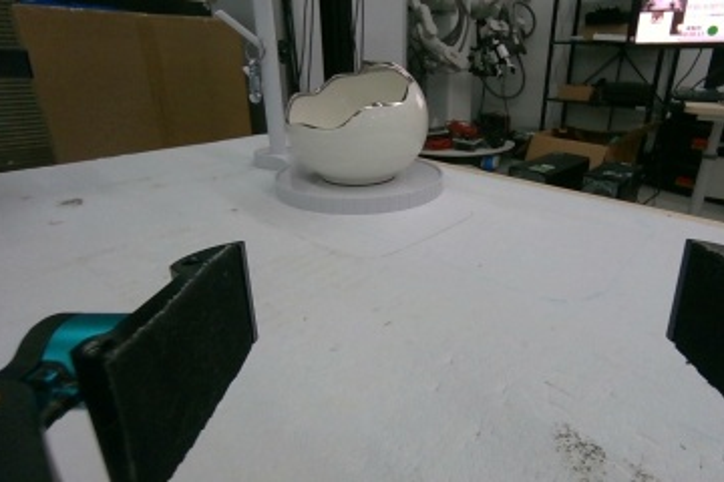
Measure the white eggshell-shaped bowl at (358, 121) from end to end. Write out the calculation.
Physical span ~ 12.8 cm
Edges: (292, 152), (424, 105)
Span in pixels = sqrt((424 - 292)**2 + (152 - 105)**2) = 140 px
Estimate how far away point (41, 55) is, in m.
1.506
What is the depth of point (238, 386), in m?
0.185
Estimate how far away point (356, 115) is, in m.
0.354
